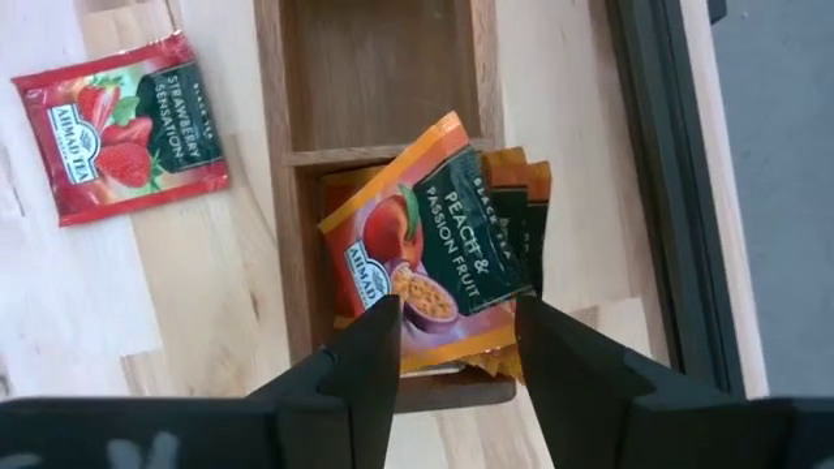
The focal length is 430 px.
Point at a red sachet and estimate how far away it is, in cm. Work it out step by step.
Pixel: (124, 124)
Endpoints: (40, 155), (210, 108)
Apparent size = sqrt((210 - 40)**2 + (155 - 108)**2) = 176 px
Actual size ~ 7.4 cm
Distance = focal length * actual size / apparent size = 430 * 7.4 / 176 = 18.1 cm
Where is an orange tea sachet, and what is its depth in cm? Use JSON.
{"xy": [430, 248], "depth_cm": 12.5}
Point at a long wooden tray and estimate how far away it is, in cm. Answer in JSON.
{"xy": [280, 196], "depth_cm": 14.0}
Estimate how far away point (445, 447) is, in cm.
19.5
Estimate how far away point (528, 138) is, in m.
0.189
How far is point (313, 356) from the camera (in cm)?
7.2
